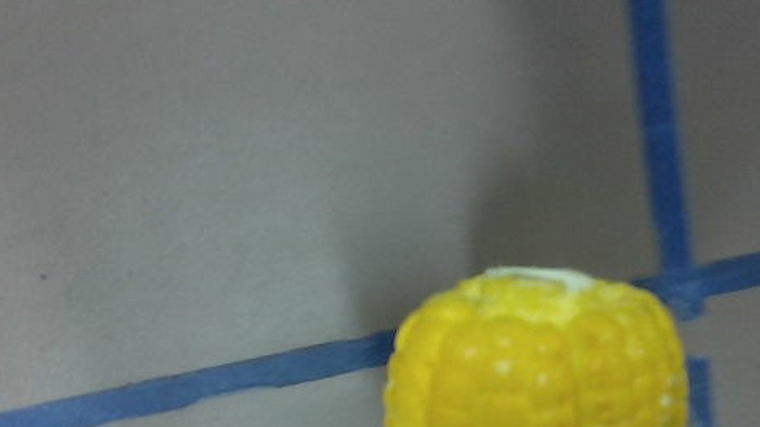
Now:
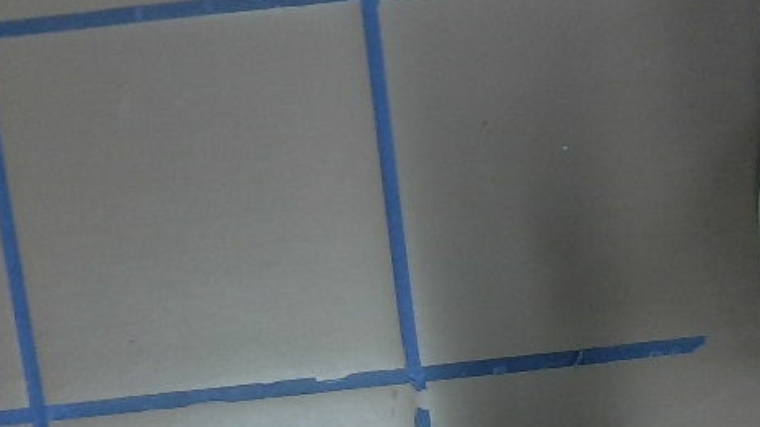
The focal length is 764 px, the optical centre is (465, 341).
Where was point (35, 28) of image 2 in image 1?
out of view
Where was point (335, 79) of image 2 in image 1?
out of view
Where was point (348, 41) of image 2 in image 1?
out of view
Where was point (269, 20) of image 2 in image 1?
out of view
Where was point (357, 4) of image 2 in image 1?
out of view
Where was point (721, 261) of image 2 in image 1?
out of view
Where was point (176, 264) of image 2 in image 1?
[155, 114]
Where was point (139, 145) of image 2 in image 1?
out of view
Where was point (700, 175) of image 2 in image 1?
out of view
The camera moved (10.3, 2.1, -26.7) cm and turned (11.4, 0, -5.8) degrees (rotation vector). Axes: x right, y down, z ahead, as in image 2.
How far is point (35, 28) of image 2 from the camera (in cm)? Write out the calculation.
In image 1: out of view, so can't triangulate
Estimated depth ≈ 45.4 cm
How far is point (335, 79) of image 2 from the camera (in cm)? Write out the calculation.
In image 1: out of view, so can't triangulate
Estimated depth ≈ 46.0 cm
